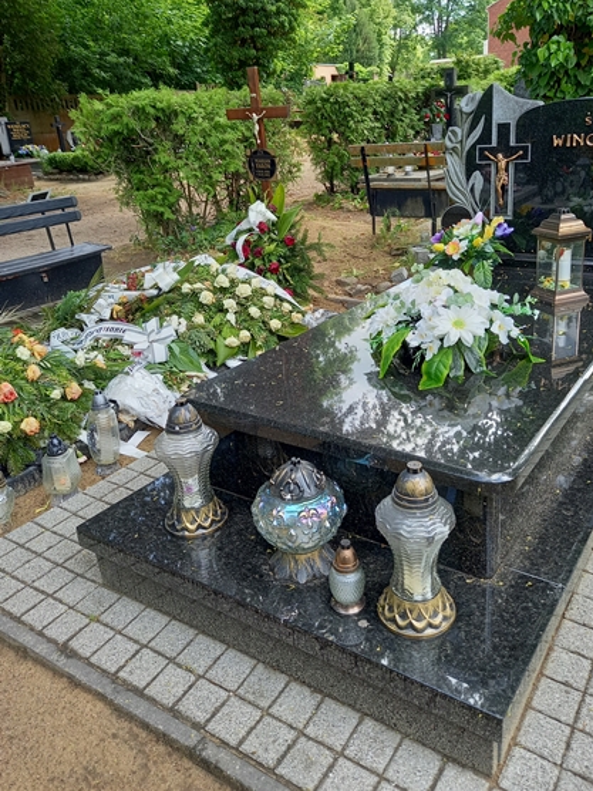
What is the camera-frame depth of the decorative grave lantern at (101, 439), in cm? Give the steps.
Opposite edges: (99, 391), (106, 475)
Physical size across the view ≈ 31.9 cm
Size in pixels = √((106 - 99)² + (475 - 391)²) = 84 px
Focal length ≈ 660 px
Distance from the camera = focal length · physical size / size in pixels = 660 · 31.9 / 84 = 250.6 cm
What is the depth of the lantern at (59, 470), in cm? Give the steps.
Opposite edges: (54, 435), (59, 504)
Physical size across the view ≈ 25.1 cm
Size in pixels = √((59 - 54)² + (504 - 435)²) = 69 px
Distance from the camera = focal length · physical size / size in pixels = 660 · 25.1 / 69 = 240.1 cm
